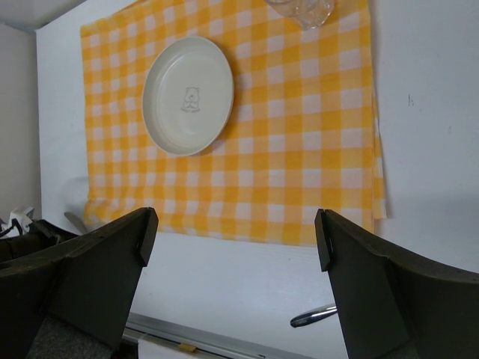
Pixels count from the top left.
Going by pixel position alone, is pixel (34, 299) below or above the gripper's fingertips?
In the photo, pixel (34, 299) is below the gripper's fingertips.

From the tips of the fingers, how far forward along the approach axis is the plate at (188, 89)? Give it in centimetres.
About 36.1 centimetres along the axis.

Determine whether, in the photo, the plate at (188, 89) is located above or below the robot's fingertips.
In the photo, the plate at (188, 89) is above the robot's fingertips.

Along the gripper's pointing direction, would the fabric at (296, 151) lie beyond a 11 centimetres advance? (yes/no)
Yes

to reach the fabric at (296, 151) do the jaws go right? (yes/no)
Yes

